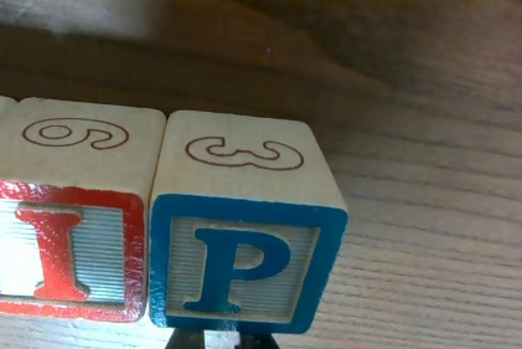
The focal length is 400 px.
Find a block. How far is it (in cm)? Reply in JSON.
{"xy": [249, 209], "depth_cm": 5.7}
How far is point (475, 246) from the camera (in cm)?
10.1
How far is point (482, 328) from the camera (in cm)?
11.8
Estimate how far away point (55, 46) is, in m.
0.075
